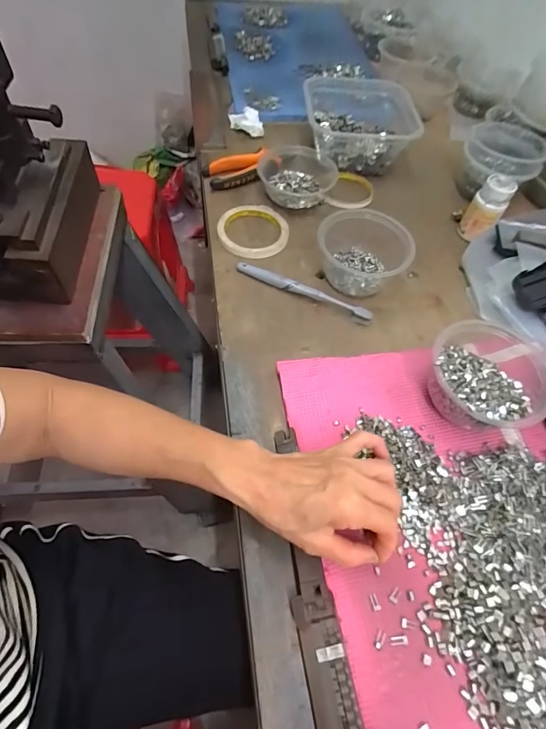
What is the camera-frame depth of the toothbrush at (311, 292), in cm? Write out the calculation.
Edge pixels: (236, 265), (372, 317)
Actual span across the line of sight: about 18.2 cm
Apparent span = sqrt((372 - 236)^2 + (317 - 265)^2) = 146 px
Focal length: about 400 px
Depth = focal length * actual span / apparent span = 400 * 18.2 / 146 = 49.9 cm
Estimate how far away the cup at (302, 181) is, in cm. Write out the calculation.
Edge pixels: (258, 176), (338, 176)
Actual span across the line of sight: about 12.1 cm
Apparent span = 338 - 258 = 80 px
Depth = focal length * actual span / apparent span = 400 * 12.1 / 80 = 60.5 cm
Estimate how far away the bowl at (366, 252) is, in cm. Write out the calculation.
Edge pixels: (319, 251), (415, 251)
Actual span across the line of sight: about 12.2 cm
Apparent span = 415 - 319 = 96 px
Depth = focal length * actual span / apparent span = 400 * 12.2 / 96 = 50.8 cm
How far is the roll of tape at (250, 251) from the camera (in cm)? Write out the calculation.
Edge pixels: (217, 232), (289, 232)
Actual span across the line of sight: about 10.1 cm
Apparent span = 289 - 217 = 72 px
Depth = focal length * actual span / apparent span = 400 * 10.1 / 72 = 56.1 cm
